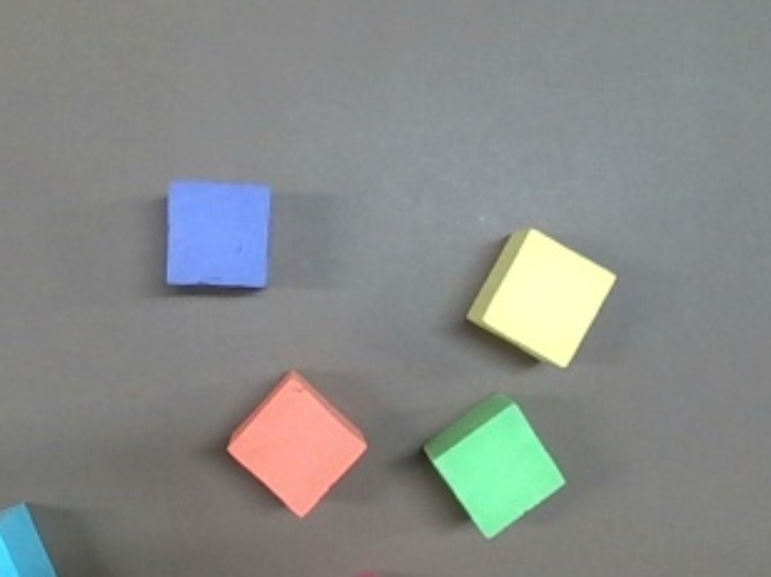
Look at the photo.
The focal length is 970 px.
Sweeping upward from the bottom border of the picture, would the green block at column 490, row 458 be reached before the purple block at column 218, row 221?

Yes.

From the camera's viewpoint, should the yellow cube at column 540, row 300 be moved left or right to close the sideways gap to the purple block at column 218, row 221?

Left.

